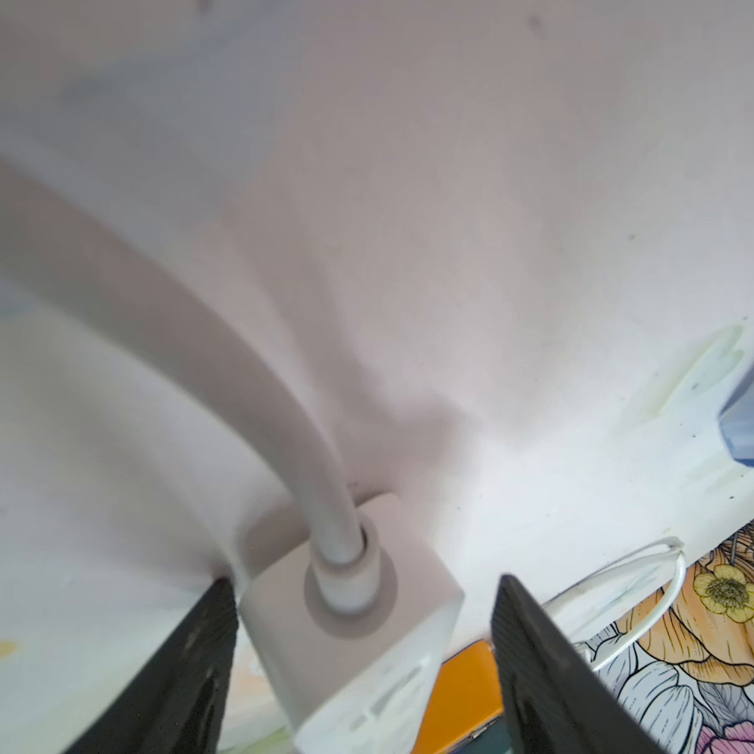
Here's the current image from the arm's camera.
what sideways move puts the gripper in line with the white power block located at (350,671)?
0.3 cm left
